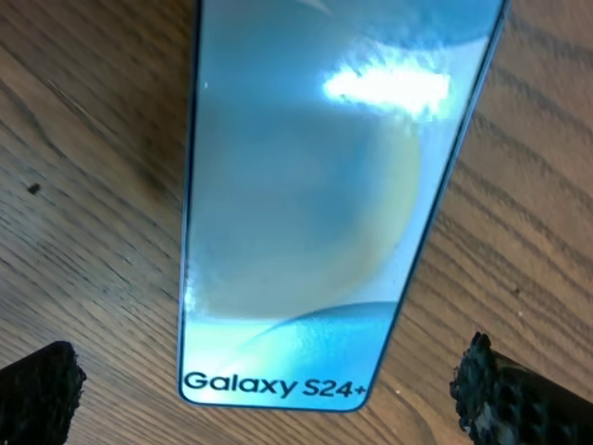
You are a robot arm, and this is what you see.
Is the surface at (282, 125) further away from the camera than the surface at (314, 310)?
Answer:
no
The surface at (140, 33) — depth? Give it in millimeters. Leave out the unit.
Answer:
100
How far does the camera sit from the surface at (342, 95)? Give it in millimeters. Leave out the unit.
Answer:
106
